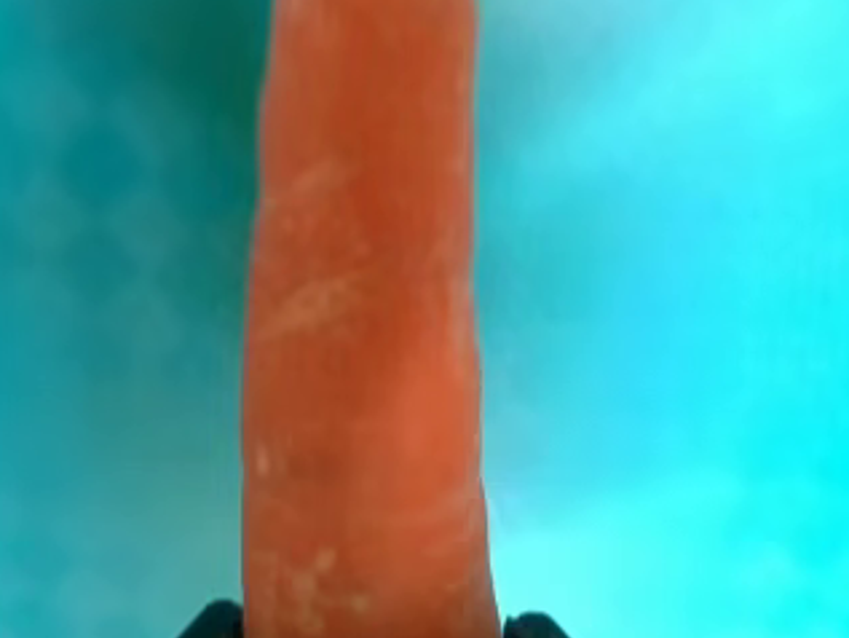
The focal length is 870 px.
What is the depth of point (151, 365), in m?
0.157
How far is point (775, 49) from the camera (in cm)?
13.5
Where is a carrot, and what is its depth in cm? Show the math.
Pixel: (373, 636)
Edges: (247, 339), (472, 336)
Span in the image = sqrt((472 - 247)^2 + (339 - 336)^2) = 225 px
Actual span: about 2.1 cm
Distance from the camera = focal length * actual span / span in the image = 870 * 2.1 / 225 = 8.1 cm
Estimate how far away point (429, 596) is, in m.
0.076
